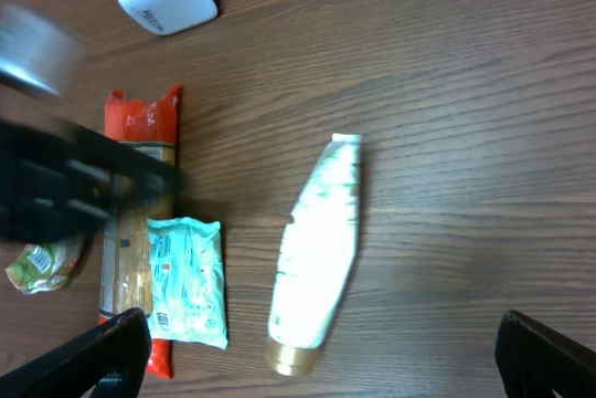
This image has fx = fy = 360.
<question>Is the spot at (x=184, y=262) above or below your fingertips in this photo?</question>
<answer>above</answer>
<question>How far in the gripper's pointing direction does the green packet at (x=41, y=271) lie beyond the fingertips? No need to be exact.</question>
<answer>approximately 10 inches</answer>
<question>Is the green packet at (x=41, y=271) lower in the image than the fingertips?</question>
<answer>no</answer>
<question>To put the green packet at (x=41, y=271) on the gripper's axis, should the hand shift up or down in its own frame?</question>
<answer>down</answer>
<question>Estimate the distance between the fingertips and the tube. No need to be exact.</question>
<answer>approximately 8 inches</answer>
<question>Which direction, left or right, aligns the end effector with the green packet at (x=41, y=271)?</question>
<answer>left</answer>
